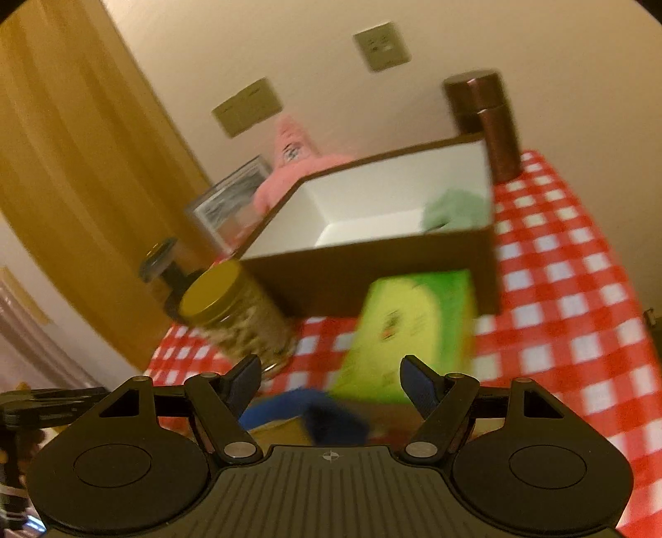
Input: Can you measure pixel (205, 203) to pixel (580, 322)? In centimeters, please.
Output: About 71.2 centimeters.
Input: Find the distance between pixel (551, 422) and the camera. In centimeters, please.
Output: About 5.7 centimeters.
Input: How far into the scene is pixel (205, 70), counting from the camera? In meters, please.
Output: About 0.565 meters.
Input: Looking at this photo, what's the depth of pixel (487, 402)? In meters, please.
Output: About 0.079 meters.
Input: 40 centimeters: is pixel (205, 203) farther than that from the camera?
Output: Yes.
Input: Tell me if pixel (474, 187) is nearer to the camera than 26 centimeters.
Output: No.
